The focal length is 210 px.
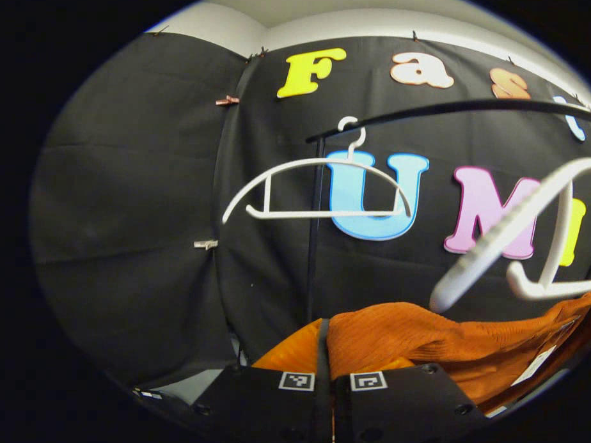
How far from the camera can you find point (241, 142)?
80.7cm

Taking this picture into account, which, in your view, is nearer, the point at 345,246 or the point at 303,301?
the point at 345,246

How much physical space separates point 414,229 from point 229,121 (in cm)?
92.1

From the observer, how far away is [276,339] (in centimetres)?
87.4

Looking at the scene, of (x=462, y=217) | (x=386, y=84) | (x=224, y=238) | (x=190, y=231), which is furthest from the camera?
(x=224, y=238)

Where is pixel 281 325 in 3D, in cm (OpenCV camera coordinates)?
(-8.8, 54.8, 85.1)

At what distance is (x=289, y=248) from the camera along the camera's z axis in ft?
2.49

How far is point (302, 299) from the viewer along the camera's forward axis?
0.76m

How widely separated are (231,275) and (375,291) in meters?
0.62

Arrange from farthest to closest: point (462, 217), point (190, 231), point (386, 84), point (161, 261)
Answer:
point (190, 231)
point (161, 261)
point (386, 84)
point (462, 217)

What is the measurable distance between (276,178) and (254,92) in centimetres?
52.6

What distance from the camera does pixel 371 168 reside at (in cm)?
32.8

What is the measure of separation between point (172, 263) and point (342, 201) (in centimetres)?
70.4

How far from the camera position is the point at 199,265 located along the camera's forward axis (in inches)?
31.61

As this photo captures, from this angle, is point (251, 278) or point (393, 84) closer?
point (393, 84)

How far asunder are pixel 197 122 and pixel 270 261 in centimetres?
75.1

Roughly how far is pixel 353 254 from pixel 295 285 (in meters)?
0.28

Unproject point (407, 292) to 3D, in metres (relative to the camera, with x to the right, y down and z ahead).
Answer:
(0.357, 0.267, 0.557)

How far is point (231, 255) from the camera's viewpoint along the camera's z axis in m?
0.88

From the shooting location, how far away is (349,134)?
0.59m

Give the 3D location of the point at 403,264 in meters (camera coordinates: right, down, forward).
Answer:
(0.333, 0.156, 0.559)

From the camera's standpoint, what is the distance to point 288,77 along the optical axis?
684 millimetres

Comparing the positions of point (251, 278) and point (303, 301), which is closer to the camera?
point (303, 301)
